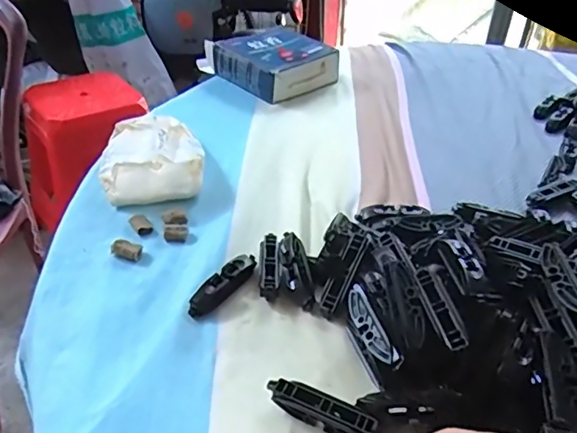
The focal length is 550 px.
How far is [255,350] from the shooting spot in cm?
43.5

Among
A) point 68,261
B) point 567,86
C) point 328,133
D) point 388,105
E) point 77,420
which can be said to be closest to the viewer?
point 77,420

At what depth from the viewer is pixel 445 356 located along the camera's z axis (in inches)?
15.33

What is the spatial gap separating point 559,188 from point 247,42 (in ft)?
1.640

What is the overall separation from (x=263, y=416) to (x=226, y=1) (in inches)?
90.99

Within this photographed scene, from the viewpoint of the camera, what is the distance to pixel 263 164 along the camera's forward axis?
654mm

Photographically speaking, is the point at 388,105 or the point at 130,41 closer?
the point at 388,105

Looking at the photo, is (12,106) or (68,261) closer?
(68,261)

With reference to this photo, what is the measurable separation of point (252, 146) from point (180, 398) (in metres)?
0.368

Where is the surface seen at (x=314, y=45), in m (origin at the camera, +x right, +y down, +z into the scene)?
(0.042, -0.273, 0.877)

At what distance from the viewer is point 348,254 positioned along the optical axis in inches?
18.72

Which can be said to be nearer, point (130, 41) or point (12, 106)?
point (12, 106)

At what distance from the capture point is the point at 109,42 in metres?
2.297

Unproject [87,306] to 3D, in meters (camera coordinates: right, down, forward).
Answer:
(-0.172, 0.077, 0.469)

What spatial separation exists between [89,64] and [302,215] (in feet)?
6.952

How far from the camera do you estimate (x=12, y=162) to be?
127.1 centimetres

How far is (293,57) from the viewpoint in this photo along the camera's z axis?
823 mm

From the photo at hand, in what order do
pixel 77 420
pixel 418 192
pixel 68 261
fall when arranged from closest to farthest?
pixel 77 420
pixel 68 261
pixel 418 192

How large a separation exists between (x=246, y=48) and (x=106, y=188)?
36.0cm

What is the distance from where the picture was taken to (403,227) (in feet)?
1.696

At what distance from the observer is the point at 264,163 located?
65.5 centimetres

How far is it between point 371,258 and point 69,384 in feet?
0.852

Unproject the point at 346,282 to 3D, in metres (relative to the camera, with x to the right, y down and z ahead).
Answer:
(0.049, 0.055, 0.462)
